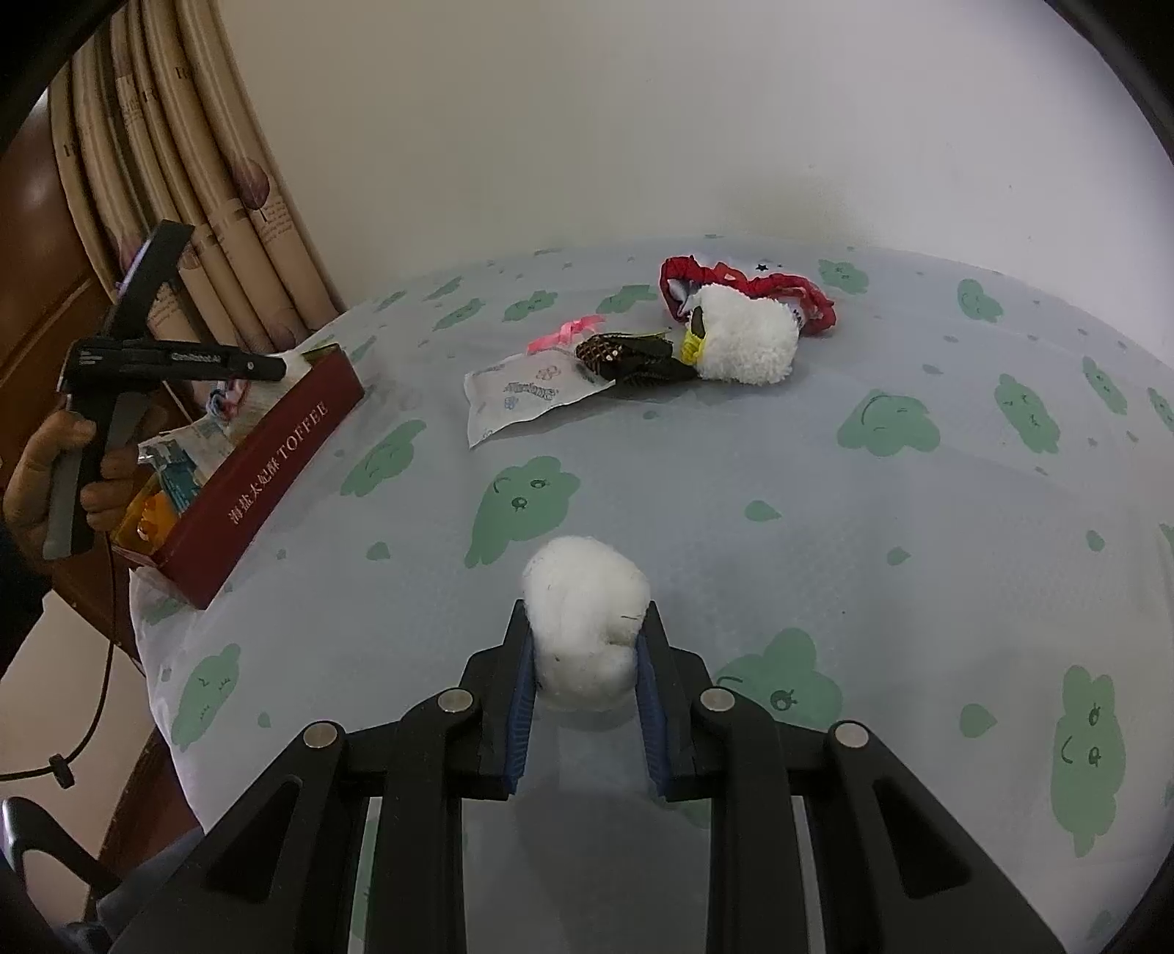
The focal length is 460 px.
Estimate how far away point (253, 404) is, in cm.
26.3
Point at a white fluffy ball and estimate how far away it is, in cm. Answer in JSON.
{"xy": [585, 594], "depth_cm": 10.4}
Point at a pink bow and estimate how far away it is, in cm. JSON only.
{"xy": [588, 323], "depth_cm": 28.9}
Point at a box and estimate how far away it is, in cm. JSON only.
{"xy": [218, 528], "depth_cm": 22.0}
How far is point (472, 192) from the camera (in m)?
0.494
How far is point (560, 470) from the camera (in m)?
0.210
